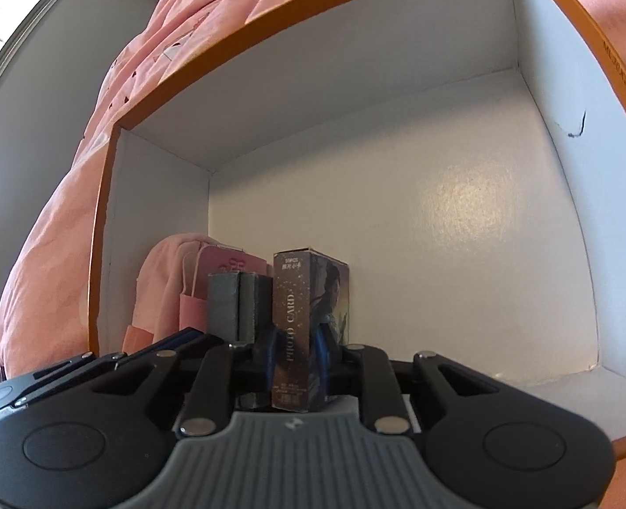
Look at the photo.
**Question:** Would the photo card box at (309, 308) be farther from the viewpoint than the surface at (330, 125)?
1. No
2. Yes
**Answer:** 1

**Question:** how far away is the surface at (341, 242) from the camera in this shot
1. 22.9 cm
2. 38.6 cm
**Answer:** 1

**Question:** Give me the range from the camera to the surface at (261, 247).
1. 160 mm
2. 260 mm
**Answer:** 2

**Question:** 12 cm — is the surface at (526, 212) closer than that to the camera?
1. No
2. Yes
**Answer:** 1

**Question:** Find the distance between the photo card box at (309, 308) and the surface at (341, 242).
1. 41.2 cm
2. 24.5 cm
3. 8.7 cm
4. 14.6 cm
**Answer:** 3

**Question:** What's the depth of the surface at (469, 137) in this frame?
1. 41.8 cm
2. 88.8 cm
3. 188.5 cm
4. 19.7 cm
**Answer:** 4

